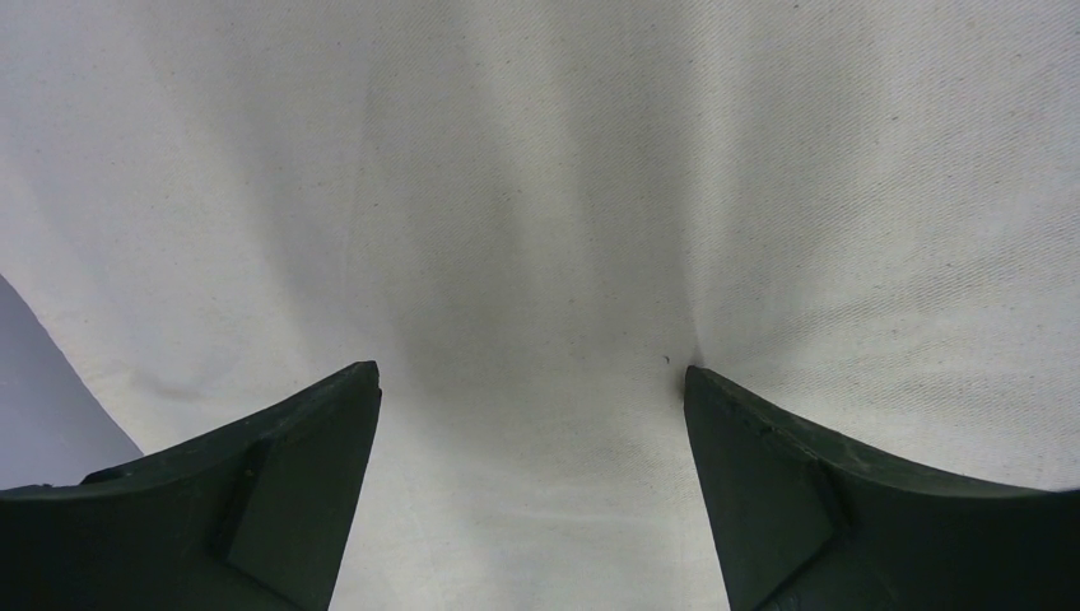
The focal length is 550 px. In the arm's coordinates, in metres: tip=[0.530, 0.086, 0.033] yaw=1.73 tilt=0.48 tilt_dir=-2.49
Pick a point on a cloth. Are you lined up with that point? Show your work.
Cloth: at (538, 200)
Spot straight below the gripper: (539, 356)
Gap right in the picture ~ 0.000 m
Gap up in the picture ~ 0.046 m
Picture right, in the arm's axes = (cos(yaw), sin(yaw)) = (cos(1.73), sin(1.73)) = (-0.159, 0.987)
Picture up, in the arm's axes = (-sin(yaw), cos(yaw)) = (-0.987, -0.159)
Move = gap right * picture right + gap up * picture up = 0.000 * (-0.159, 0.987) + 0.046 * (-0.987, -0.159) = (-0.045, -0.007) m
New position = tip + move = (0.530, 0.086) + (-0.045, -0.007) = (0.485, 0.079) m
Length of the move = sqrt((-0.045)**2 + (-0.007)**2) = 0.046 m
Lined up (within 0.02 m)? 0.046 >= 0.02, so no
